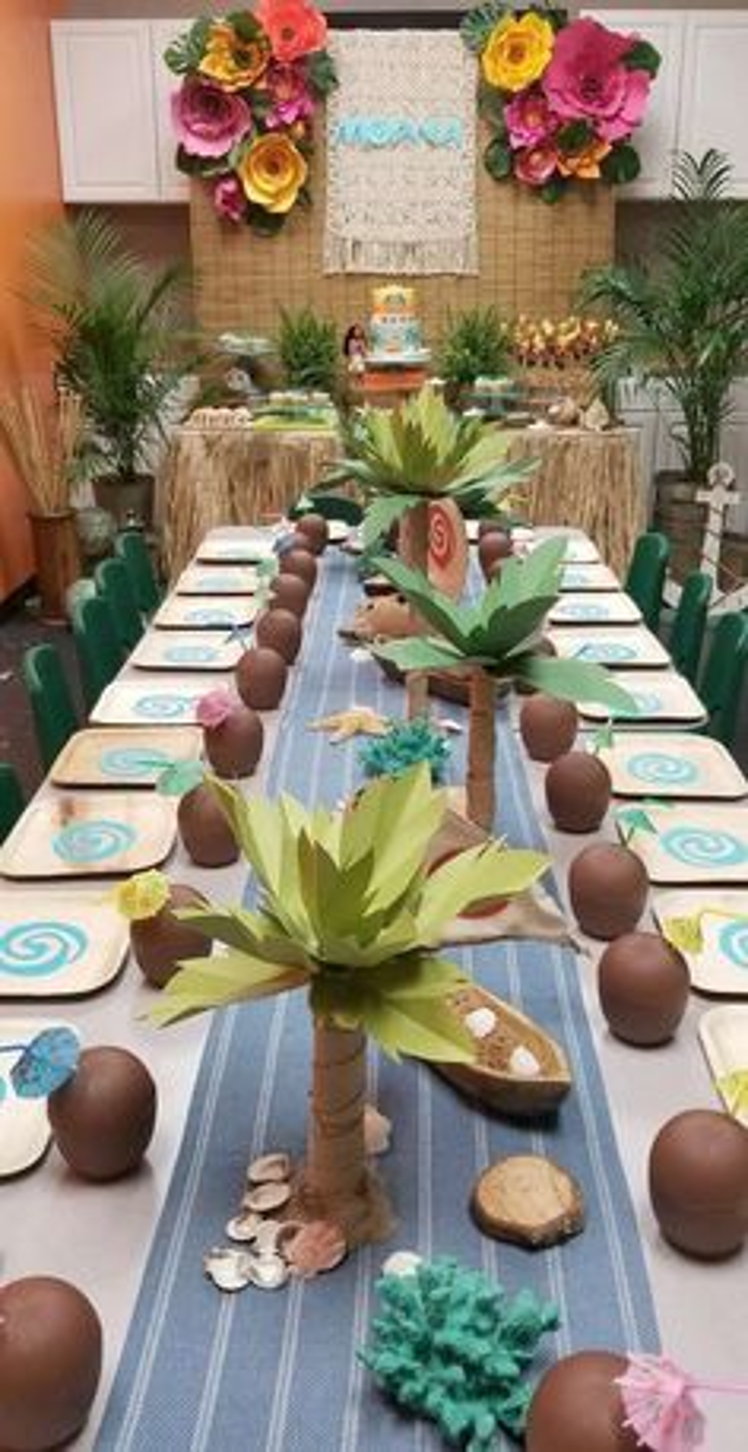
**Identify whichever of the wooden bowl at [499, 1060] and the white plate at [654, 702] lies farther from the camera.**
the white plate

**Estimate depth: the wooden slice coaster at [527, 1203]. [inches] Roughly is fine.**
77 in

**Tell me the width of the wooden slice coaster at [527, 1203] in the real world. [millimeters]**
83 mm

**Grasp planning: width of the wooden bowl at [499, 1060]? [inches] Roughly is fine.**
4 in

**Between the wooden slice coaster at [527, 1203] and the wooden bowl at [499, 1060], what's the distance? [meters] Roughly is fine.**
0.21 m

